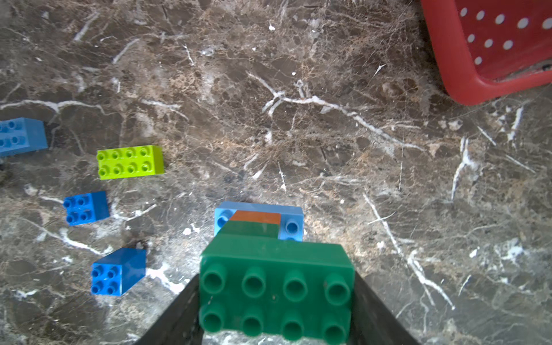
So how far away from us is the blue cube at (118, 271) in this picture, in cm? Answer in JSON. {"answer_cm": 20.4}
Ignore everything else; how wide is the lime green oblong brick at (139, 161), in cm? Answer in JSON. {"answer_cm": 3.1}
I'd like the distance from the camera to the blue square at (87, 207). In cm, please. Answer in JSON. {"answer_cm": 22.2}
